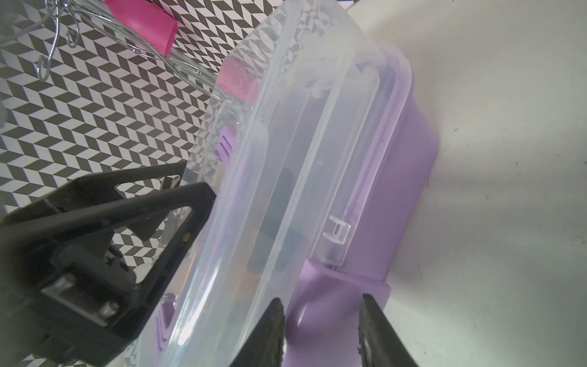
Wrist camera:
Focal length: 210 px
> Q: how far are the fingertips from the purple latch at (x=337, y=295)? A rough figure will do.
15 millimetres
